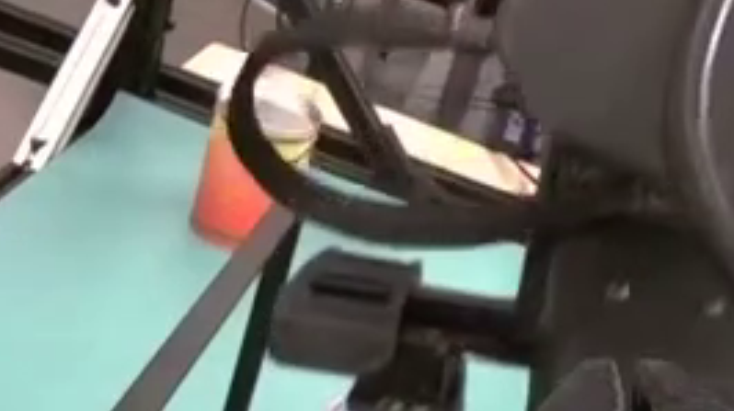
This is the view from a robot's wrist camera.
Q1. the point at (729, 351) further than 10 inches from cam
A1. no

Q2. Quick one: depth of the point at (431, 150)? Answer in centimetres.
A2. around 84.0 centimetres

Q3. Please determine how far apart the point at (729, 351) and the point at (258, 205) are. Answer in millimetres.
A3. around 462 millimetres

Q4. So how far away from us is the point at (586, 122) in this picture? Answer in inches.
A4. around 6.0 inches

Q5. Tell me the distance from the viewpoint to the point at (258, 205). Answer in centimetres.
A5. around 61.1 centimetres

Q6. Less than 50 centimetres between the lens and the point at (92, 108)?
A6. no

